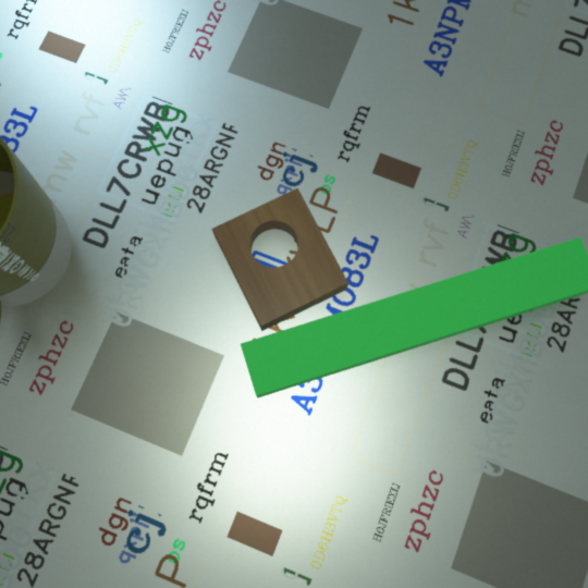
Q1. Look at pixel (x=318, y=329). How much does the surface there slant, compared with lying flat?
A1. about 0°

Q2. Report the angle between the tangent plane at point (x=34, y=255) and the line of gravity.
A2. about 4°

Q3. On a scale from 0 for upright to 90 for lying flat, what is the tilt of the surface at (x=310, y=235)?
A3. about 90°

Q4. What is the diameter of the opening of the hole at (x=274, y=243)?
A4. about 3.1 centimeters

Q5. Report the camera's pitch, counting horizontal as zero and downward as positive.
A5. about 78°

